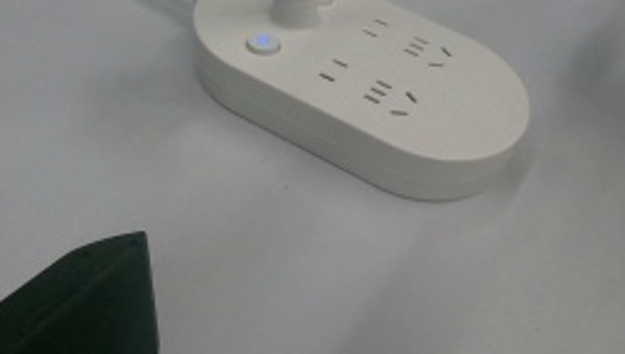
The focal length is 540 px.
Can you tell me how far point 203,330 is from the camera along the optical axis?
20.5 cm

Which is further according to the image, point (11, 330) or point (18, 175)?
point (18, 175)

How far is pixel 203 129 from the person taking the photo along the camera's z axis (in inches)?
10.69

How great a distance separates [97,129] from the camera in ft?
0.873

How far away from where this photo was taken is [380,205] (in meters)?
0.250

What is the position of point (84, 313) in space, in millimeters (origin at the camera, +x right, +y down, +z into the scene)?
(-30, 18, 72)

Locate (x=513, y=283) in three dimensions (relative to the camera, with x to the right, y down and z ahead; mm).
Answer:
(90, 48, 229)

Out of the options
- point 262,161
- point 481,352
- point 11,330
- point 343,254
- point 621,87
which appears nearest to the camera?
point 11,330

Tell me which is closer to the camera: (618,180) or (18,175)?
(18,175)

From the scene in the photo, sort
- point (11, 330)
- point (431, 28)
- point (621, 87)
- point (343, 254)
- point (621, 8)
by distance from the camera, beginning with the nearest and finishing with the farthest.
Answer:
1. point (11, 330)
2. point (343, 254)
3. point (431, 28)
4. point (621, 87)
5. point (621, 8)

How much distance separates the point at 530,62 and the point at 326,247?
193 millimetres

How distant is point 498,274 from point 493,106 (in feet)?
0.265

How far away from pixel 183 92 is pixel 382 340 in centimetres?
16.4

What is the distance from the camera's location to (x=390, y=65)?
0.878 ft

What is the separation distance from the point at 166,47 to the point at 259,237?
0.441 feet

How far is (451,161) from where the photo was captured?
9.04 inches

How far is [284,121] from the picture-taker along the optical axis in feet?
0.857

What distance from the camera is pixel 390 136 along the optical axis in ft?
0.772

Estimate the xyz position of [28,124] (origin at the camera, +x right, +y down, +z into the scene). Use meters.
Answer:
(-0.133, -0.024, 0.264)

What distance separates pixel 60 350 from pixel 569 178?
264 millimetres

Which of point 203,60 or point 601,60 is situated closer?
point 203,60

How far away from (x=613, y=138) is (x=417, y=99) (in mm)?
130

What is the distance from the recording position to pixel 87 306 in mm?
73
